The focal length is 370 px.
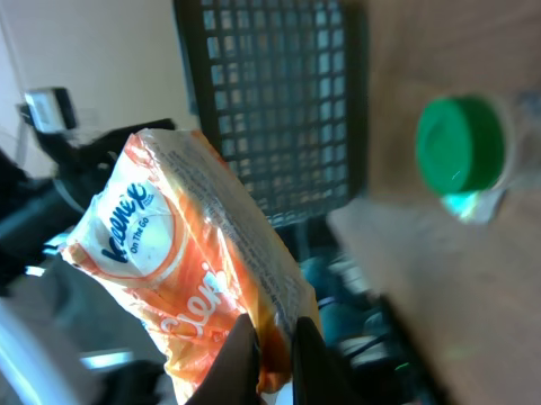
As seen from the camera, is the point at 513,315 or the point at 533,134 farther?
the point at 513,315

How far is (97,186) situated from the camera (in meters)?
0.35

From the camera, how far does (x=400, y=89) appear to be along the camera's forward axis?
465mm

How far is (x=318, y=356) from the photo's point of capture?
7.0cm

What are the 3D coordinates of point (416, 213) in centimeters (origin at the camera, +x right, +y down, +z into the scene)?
(19.1, 1.4, 46.9)

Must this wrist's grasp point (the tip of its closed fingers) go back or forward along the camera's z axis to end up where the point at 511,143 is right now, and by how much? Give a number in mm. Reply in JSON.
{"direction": "forward", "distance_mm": 111}

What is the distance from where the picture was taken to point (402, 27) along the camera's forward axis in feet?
1.43

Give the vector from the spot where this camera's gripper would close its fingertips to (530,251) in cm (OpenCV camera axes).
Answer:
(20.2, 0.4, 18.4)

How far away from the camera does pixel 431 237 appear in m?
0.44

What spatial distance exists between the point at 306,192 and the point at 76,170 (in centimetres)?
37.0

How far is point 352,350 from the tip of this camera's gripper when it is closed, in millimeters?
515

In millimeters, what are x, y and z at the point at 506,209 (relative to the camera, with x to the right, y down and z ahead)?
(200, 6, 299)

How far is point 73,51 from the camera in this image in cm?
117.2

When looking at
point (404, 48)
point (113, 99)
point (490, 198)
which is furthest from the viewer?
point (113, 99)

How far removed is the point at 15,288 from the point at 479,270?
488mm

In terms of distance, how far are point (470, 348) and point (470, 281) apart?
0.256ft

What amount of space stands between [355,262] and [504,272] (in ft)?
1.61

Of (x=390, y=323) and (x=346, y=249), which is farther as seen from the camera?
(x=346, y=249)

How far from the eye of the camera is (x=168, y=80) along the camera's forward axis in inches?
49.61

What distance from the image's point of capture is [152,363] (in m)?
0.50

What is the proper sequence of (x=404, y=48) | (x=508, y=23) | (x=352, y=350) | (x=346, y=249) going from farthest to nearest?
(x=346, y=249), (x=352, y=350), (x=404, y=48), (x=508, y=23)

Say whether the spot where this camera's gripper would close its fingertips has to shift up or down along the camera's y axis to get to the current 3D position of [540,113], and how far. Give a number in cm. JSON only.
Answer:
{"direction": "up", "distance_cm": 8.8}

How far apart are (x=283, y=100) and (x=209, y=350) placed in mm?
483

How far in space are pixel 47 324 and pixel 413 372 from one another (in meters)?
0.47

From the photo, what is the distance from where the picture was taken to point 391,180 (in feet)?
1.76

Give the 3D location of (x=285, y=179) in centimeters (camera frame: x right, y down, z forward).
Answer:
(2.7, -3.8, 61.0)
